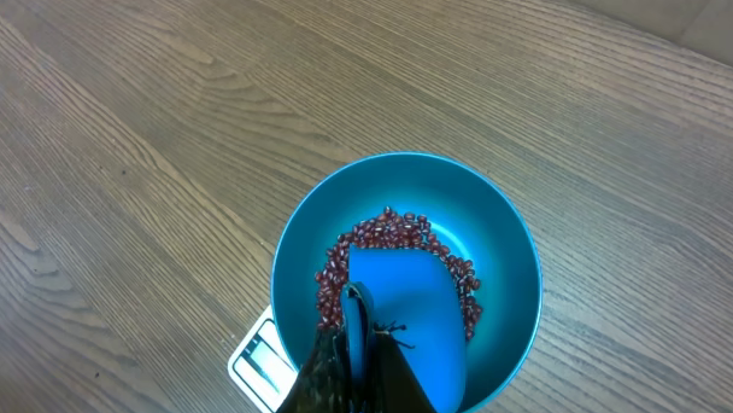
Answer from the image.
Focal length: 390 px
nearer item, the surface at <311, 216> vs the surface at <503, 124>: the surface at <311, 216>
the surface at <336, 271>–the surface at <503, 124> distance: 0.21 meters
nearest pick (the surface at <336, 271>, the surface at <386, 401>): the surface at <386, 401>
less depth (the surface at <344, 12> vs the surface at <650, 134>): the surface at <650, 134>
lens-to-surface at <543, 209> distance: 0.33 meters
